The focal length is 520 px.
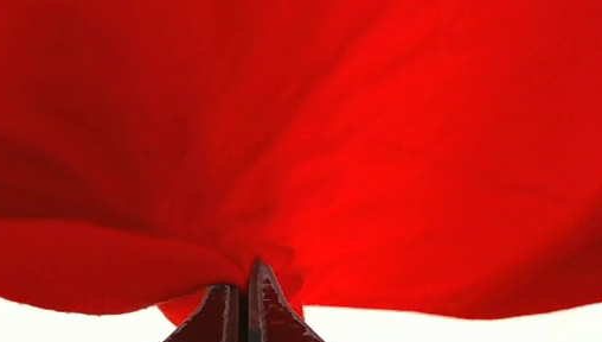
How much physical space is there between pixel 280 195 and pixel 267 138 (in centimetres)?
3.1

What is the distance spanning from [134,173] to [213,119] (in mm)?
41

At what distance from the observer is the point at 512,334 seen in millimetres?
445

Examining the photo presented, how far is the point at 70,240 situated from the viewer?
0.201m

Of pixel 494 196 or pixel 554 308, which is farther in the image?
pixel 554 308

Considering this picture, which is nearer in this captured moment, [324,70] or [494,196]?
[324,70]

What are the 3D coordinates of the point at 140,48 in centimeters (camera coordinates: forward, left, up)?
(19.0, 6.0, 4.6)

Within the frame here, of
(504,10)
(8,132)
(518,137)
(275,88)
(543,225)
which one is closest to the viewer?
(8,132)

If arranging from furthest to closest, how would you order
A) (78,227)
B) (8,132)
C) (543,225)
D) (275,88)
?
(543,225)
(275,88)
(78,227)
(8,132)

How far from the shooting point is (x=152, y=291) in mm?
216

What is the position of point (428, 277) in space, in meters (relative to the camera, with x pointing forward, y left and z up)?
(0.334, -0.081, -0.068)

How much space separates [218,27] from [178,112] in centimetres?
3.7

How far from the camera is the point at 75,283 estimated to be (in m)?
0.207

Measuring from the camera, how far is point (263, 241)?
0.845ft

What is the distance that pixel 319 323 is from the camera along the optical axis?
0.314m

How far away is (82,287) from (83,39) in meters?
0.102

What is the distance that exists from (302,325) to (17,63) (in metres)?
0.140

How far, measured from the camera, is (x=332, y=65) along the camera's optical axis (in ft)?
0.776

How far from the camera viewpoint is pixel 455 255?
0.334m

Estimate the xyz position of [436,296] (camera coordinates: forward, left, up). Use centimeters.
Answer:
(35.0, -9.0, -8.5)

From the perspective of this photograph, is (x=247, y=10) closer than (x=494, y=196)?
Yes

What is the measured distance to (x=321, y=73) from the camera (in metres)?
0.235

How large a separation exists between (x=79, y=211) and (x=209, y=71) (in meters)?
0.078
